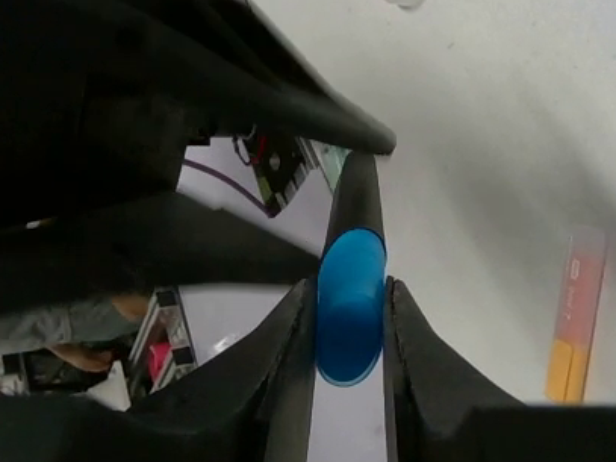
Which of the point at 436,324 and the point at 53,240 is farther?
the point at 436,324

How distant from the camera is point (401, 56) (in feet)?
1.597

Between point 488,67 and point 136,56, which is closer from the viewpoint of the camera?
point 136,56

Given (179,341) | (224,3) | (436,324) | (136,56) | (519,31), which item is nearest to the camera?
(136,56)

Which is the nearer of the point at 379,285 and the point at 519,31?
the point at 379,285

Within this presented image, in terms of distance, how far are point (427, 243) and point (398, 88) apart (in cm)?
13.2

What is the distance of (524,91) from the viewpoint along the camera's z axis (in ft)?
1.254

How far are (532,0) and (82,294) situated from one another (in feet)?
1.084

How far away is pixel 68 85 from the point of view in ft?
0.554

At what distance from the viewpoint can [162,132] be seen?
20.9cm

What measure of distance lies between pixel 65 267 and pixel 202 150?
716mm

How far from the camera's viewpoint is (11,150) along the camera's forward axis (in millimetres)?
167

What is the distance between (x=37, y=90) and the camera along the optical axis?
16.2cm

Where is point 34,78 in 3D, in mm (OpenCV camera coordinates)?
(-66, -37, 152)

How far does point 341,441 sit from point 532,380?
276 millimetres

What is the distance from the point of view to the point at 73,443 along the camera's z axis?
35 millimetres

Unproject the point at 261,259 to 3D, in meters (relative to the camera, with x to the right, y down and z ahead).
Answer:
(-0.015, 0.009, 0.197)

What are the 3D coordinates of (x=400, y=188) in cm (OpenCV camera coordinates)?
(8.0, -3.6, 50.3)

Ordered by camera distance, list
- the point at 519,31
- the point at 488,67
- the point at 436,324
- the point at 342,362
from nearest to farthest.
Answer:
1. the point at 342,362
2. the point at 519,31
3. the point at 488,67
4. the point at 436,324

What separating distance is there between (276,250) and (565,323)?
0.233 metres

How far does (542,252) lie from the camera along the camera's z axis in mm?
380

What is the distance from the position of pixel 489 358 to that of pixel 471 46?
230 millimetres

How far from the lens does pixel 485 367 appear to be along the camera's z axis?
17.12 inches
